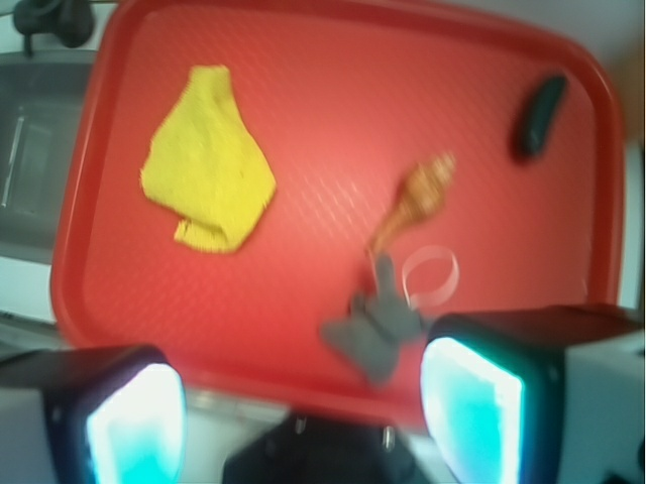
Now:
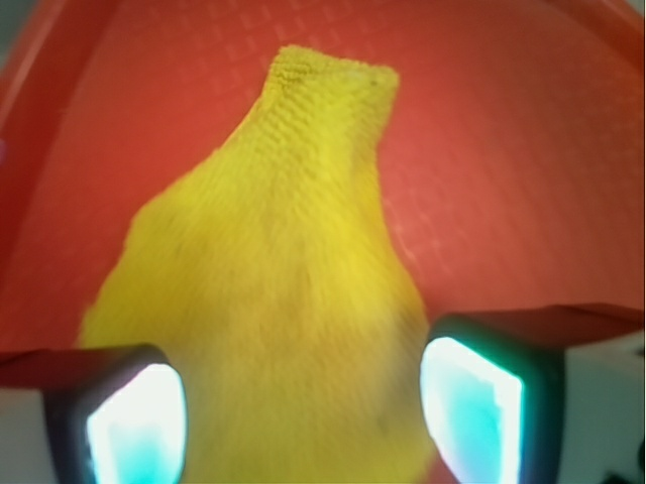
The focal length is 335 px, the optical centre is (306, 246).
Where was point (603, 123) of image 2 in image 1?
[336, 65]
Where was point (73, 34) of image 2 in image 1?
[113, 80]
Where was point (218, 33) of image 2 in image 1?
[171, 69]
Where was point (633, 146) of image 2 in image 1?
[354, 70]
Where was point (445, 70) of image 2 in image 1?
[262, 62]
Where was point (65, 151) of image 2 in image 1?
[118, 126]
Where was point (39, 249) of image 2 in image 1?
[115, 166]
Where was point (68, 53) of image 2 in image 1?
[112, 88]
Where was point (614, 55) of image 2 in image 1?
[341, 32]
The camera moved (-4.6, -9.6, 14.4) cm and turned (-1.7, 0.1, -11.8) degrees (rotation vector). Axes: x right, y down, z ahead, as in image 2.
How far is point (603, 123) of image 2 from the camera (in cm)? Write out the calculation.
Match in image 1: (336, 65)
Lens distortion: too large to triangulate
Depth by eye ≈ 9.9 cm
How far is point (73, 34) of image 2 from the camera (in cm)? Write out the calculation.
Match in image 1: (113, 80)
Lens distortion: too large to triangulate
Depth by eye ≈ 9.3 cm
